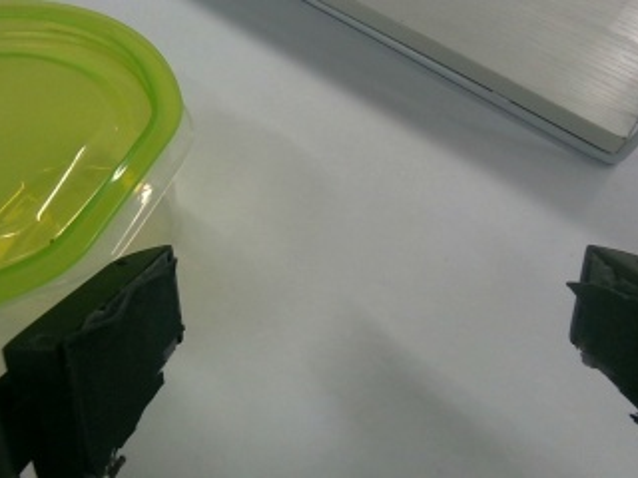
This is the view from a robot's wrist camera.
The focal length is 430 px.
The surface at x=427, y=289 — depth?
159 mm
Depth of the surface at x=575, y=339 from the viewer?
87 mm
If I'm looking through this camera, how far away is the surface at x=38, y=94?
183 mm
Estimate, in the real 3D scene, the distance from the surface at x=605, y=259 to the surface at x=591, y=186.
121 mm
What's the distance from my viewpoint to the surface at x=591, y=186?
182 mm
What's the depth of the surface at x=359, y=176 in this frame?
184 mm
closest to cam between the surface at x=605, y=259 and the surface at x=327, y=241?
the surface at x=605, y=259
